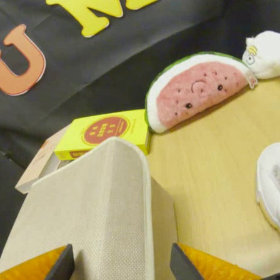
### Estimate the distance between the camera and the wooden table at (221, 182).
0.312 metres.

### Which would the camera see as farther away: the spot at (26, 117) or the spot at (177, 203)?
The spot at (26, 117).

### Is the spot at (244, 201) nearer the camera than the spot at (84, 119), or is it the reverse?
The spot at (244, 201).

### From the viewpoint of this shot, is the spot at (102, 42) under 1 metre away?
Yes.

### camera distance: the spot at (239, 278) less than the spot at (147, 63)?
Yes.

